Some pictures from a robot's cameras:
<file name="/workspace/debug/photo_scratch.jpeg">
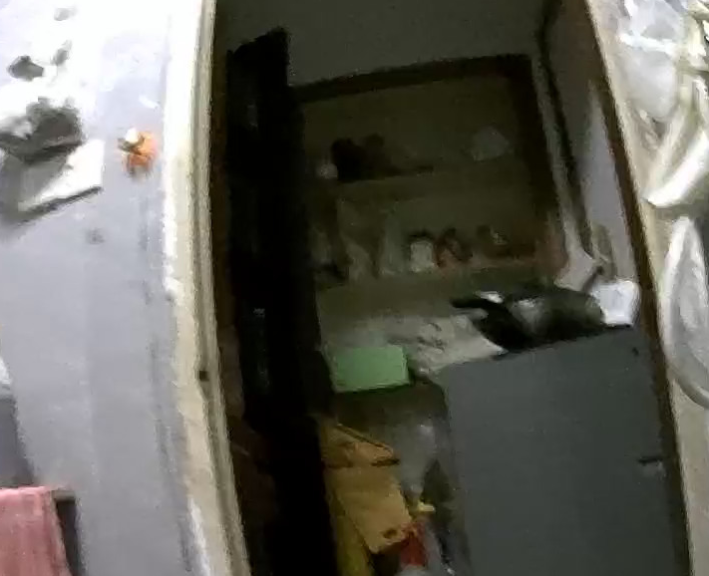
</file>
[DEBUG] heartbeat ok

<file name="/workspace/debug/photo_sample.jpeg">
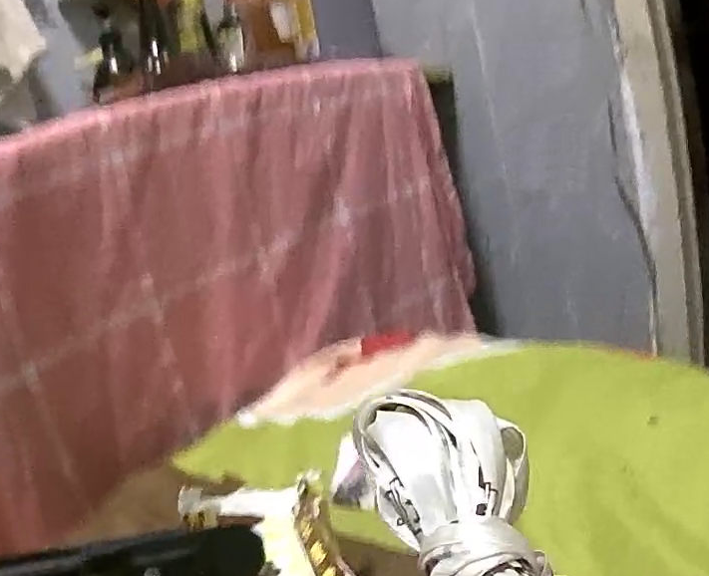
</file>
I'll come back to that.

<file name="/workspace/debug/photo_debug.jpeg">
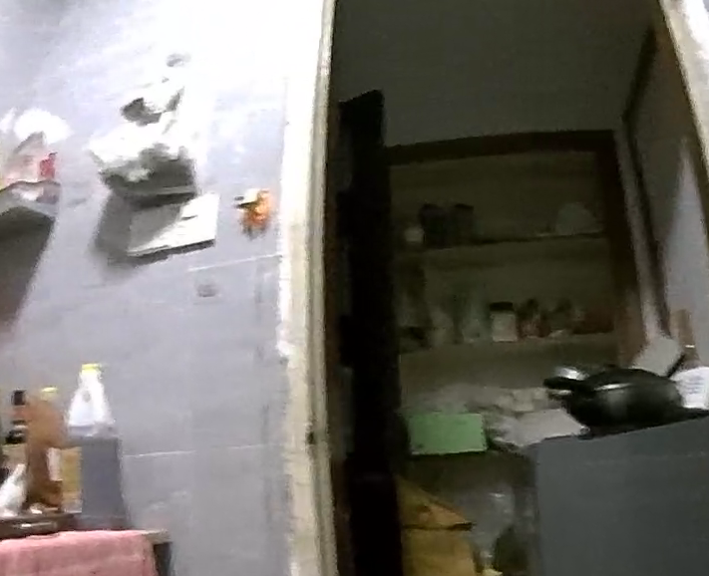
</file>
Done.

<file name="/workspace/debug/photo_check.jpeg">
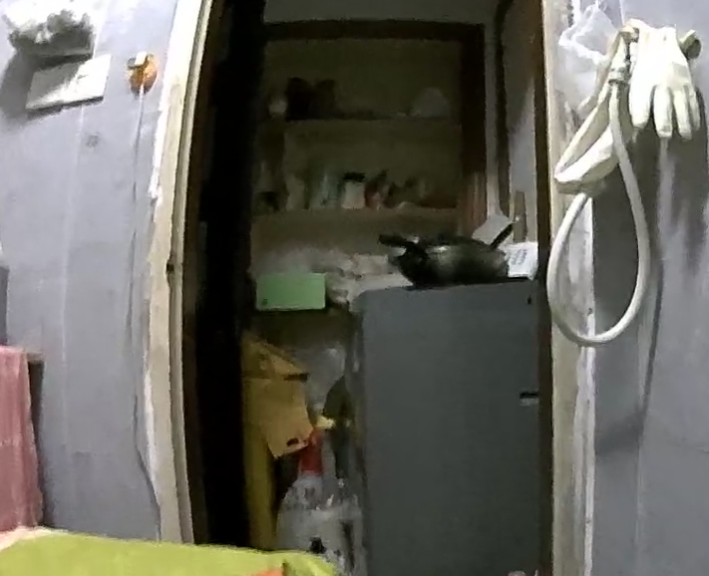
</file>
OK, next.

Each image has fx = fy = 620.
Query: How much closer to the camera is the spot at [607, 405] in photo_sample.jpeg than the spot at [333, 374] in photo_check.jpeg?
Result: 185 cm
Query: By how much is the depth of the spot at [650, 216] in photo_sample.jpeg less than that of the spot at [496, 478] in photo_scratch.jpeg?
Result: 46 cm
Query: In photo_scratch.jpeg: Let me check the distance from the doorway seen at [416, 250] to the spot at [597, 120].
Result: 82 cm
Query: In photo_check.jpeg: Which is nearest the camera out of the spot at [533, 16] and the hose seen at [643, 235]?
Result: The hose seen at [643, 235]
